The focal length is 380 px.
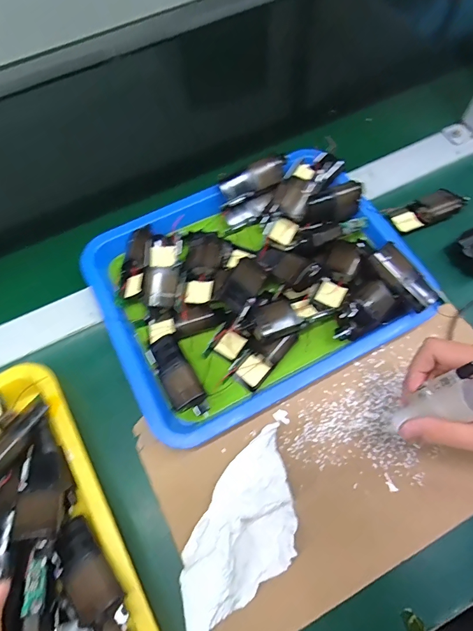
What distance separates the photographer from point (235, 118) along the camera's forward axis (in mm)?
1035

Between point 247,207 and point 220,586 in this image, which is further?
point 247,207

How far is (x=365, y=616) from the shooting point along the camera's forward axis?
0.33 metres

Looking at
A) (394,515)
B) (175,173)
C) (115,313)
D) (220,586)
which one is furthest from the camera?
(175,173)

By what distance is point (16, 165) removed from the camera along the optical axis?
3.660 ft

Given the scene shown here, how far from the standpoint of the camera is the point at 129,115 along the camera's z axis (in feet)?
3.52

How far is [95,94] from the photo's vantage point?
1.04m

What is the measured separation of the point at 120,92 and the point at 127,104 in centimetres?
3.2

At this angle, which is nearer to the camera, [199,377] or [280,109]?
[199,377]

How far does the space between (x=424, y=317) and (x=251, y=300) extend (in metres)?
0.18

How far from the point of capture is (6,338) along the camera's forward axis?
0.44 metres

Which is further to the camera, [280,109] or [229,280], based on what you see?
[280,109]

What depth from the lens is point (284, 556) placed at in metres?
0.34

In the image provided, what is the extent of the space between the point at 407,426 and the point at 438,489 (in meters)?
0.12

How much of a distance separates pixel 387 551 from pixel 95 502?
0.863ft

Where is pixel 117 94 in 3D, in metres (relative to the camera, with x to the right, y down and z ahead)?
(-0.324, -0.603, 1.044)

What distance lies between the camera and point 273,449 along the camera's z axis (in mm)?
347

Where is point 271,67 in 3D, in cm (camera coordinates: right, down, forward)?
(8.5, -59.6, 92.2)

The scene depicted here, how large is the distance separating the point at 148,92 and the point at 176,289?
2.831 ft

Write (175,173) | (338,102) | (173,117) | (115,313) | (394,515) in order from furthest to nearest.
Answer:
(175,173)
(173,117)
(338,102)
(115,313)
(394,515)

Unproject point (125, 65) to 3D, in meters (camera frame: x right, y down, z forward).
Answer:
(-0.287, -0.650, 0.994)

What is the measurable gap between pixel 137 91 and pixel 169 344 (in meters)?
0.92

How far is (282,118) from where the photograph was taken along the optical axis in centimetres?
99.6
